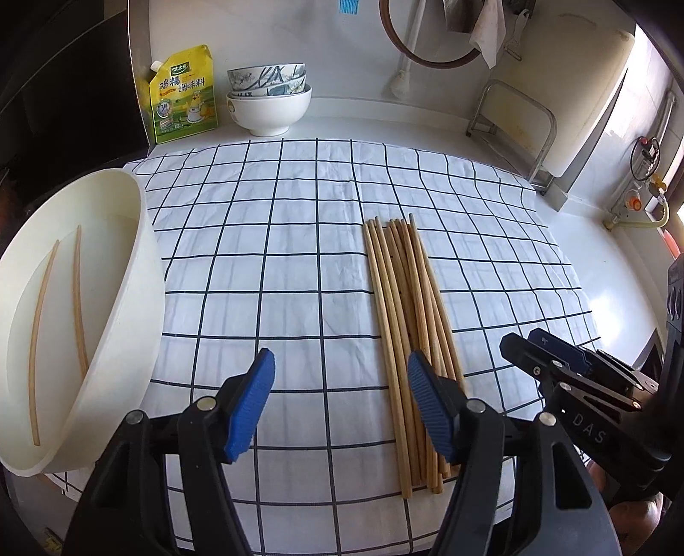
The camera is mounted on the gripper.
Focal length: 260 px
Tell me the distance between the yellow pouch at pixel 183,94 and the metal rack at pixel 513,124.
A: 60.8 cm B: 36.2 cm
A: 60.8 cm
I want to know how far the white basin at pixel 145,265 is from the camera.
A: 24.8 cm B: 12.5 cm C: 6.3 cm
B: 12.5 cm
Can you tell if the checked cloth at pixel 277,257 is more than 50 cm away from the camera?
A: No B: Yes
A: No
